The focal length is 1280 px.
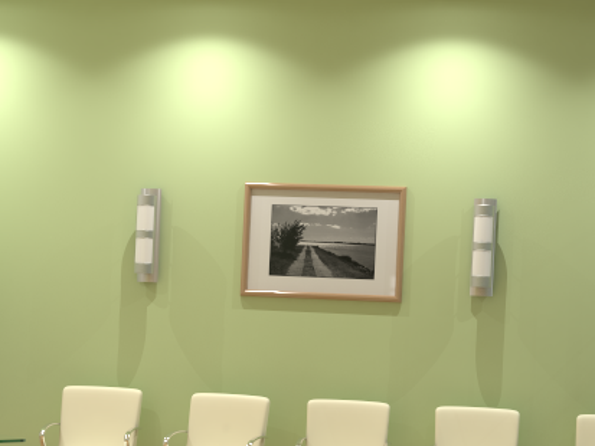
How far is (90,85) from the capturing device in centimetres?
819

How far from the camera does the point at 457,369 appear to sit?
7578 mm

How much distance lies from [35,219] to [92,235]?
1.29ft

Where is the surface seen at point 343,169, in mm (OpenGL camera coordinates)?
(282, 324, -7820)

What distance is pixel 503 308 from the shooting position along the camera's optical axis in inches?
297

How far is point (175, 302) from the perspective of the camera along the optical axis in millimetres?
7964

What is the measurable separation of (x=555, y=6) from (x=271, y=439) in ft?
10.2

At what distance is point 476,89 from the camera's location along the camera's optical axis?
303 inches

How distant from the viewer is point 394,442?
25.0 ft

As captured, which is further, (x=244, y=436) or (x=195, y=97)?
(x=195, y=97)

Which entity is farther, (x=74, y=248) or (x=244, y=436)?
(x=74, y=248)

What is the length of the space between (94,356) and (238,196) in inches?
53.4

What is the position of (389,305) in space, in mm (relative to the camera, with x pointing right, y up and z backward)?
(558, -501, -7694)

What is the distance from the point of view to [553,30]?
25.1 ft

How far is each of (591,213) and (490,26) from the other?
127cm

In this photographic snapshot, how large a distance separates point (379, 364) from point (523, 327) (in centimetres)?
89

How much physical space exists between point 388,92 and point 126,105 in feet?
5.41

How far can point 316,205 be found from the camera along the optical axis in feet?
25.7

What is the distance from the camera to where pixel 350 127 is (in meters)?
7.84

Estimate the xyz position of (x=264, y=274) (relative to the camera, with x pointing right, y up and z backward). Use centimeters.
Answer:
(-20, -32, -786)

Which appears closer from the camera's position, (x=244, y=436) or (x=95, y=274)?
(x=244, y=436)
